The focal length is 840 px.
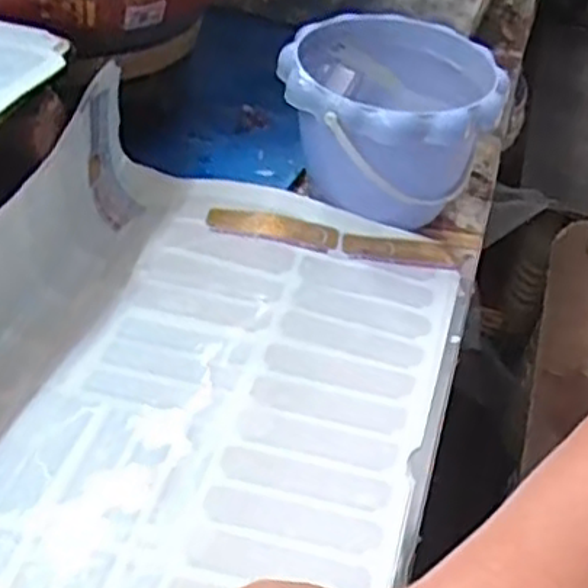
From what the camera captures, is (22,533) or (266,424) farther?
(266,424)

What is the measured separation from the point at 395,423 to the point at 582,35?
5.343 ft

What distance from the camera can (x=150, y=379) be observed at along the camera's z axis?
0.507 meters

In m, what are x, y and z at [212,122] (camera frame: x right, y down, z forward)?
(-0.068, -0.145, 0.743)

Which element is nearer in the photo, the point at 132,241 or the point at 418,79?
the point at 132,241

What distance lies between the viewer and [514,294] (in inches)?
53.97

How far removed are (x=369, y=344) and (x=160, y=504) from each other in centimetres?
18.1

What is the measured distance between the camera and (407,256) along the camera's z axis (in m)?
0.616

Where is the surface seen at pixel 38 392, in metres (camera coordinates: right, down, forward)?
(-0.148, 0.058, 0.497)

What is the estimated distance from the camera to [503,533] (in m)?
0.263

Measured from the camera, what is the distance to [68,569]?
40.0 centimetres

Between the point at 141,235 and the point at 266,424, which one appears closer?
the point at 266,424

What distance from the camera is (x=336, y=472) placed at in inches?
18.23

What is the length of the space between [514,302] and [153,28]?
3.071 ft

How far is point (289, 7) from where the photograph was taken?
2.852 feet

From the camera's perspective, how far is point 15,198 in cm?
50.0

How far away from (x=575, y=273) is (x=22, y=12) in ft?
2.490

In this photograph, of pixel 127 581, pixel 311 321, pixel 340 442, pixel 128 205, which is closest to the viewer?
pixel 127 581

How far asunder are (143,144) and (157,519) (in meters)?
0.320

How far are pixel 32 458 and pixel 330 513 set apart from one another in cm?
16.2

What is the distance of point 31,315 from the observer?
20.64 inches

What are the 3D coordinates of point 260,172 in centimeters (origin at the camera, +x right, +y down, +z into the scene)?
(-2.6, -9.6, 68.5)

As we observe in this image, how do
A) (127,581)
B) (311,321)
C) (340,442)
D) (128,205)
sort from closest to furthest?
1. (127,581)
2. (340,442)
3. (311,321)
4. (128,205)
